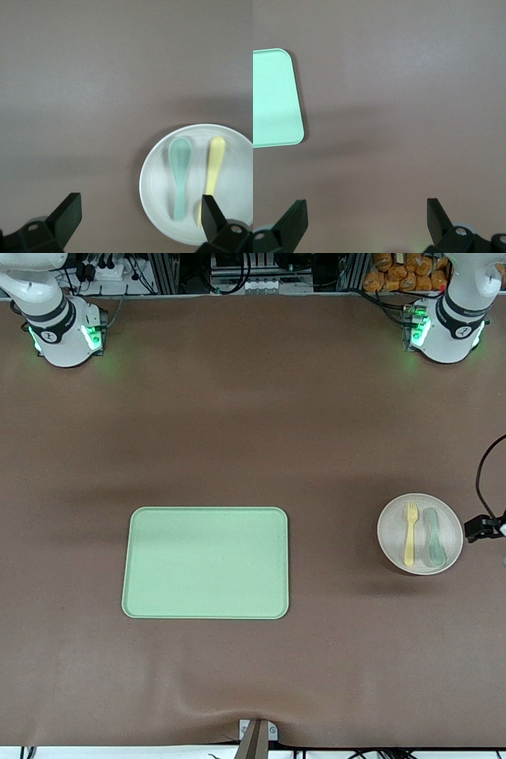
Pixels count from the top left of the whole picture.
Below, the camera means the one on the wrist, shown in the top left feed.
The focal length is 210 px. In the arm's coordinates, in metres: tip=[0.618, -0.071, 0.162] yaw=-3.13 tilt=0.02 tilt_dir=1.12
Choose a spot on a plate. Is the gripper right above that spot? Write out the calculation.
Plate: at (248, 174)
Spot straight below the gripper: (148, 159)
Error right in the picture ≈ 0.160 m
Error up in the picture ≈ -0.032 m
Picture right, in the arm's axes = (cos(yaw), sin(yaw)) = (cos(-3.13), sin(-3.13)) = (-1.000, -0.012)
Picture up, in the arm's axes = (-sin(yaw), cos(yaw)) = (0.012, -1.000)
Move = error right * picture right + error up * picture up = 0.160 * (-1.000, -0.012) + (-0.032) * (0.012, -1.000) = (-0.160, 0.030) m
Goal = tip + move = (0.618, -0.071) + (-0.160, 0.030) = (0.458, -0.041) m
Distance to move = sqrt((-0.160)^2 + 0.030^2) = 0.163 m
Lined up (within 0.02 m)? 0.163 >= 0.02, so no
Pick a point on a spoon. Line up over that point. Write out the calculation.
Spoon: at (180, 174)
Spot straight below the gripper: (148, 159)
Error right in the picture ≈ 0.049 m
Error up in the picture ≈ -0.029 m
Picture right, in the arm's axes = (cos(yaw), sin(yaw)) = (cos(-3.13), sin(-3.13)) = (-1.000, -0.012)
Picture up, in the arm's axes = (-sin(yaw), cos(yaw)) = (0.012, -1.000)
Move = error right * picture right + error up * picture up = 0.049 * (-1.000, -0.012) + (-0.029) * (0.012, -1.000) = (-0.049, 0.028) m
Goal = tip + move = (0.618, -0.071) + (-0.049, 0.028) = (0.569, -0.043) m
Distance to move = sqrt((-0.049)^2 + 0.028^2) = 0.056 m
Lined up before the move (within 0.02 m)? 0.056 >= 0.02, so no
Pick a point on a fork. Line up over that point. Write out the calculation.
Fork: at (215, 166)
Spot straight below the gripper: (148, 159)
Error right in the picture ≈ 0.106 m
Error up in the picture ≈ -0.017 m
Picture right, in the arm's axes = (cos(yaw), sin(yaw)) = (cos(-3.13), sin(-3.13)) = (-1.000, -0.012)
Picture up, in the arm's axes = (-sin(yaw), cos(yaw)) = (0.012, -1.000)
Move = error right * picture right + error up * picture up = 0.106 * (-1.000, -0.012) + (-0.017) * (0.012, -1.000) = (-0.106, 0.016) m
Goal = tip + move = (0.618, -0.071) + (-0.106, 0.016) = (0.512, -0.055) m
Distance to move = sqrt((-0.106)^2 + 0.016^2) = 0.107 m
Lined up before the move (within 0.02 m)? 0.107 >= 0.02, so no
